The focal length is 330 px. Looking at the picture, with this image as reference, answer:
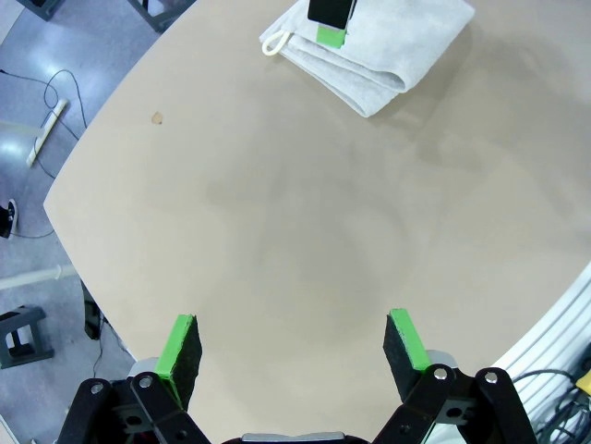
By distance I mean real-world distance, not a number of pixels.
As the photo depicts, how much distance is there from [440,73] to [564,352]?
0.486m

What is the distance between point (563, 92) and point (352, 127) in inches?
10.64

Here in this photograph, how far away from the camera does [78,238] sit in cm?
42.8

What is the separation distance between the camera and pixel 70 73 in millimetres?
1480

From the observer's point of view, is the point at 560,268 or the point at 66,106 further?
the point at 66,106

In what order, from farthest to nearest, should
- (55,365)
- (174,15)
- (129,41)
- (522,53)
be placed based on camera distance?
(55,365)
(129,41)
(174,15)
(522,53)

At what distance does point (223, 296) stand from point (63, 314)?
1.741 metres

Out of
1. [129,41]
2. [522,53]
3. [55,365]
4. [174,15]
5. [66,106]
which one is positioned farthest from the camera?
[55,365]

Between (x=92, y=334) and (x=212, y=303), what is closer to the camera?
(x=212, y=303)

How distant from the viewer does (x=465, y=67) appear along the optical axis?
1.013 feet

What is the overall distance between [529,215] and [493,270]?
7.4 cm

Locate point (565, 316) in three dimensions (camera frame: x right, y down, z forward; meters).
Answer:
(0.440, 0.144, 0.403)

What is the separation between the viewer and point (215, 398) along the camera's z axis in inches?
15.15

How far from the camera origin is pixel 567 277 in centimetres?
28.9

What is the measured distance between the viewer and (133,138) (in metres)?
0.400

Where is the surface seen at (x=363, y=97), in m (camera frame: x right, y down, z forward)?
(0.074, -0.139, 0.335)

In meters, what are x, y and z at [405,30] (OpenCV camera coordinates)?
(0.127, -0.224, 0.321)

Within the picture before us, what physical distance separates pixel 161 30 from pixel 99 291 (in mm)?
1430

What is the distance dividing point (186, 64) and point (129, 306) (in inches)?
12.93

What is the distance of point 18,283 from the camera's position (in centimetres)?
120.0

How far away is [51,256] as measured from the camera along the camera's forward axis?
155.3cm

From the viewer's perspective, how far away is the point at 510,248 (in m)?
0.306
